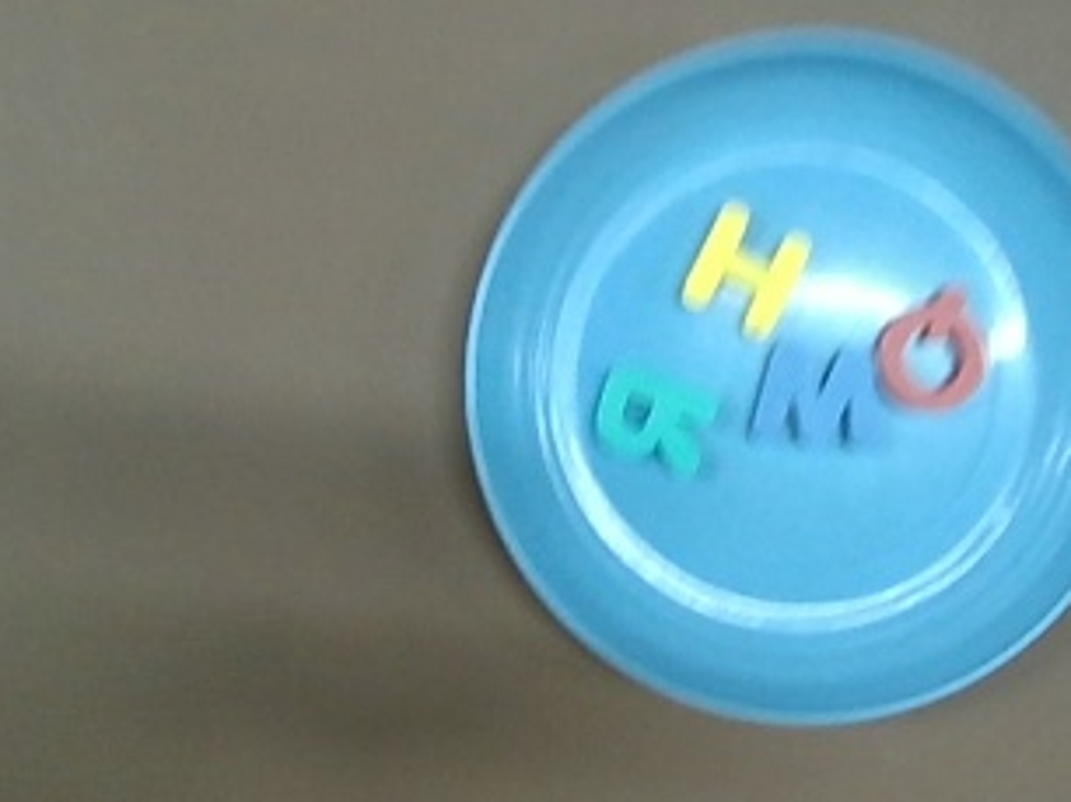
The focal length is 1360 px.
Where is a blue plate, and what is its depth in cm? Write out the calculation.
Position in the image: (813, 365)
Endpoints: (810, 29), (810, 723)
Apparent size = 723 − 29 = 694 px
Real size ≈ 19.9 cm
Depth = focal length × real size ÷ apparent size = 1360 × 19.9 ÷ 694 = 39.0 cm
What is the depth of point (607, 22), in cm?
40.9
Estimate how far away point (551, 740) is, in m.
0.416
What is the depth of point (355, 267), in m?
0.411
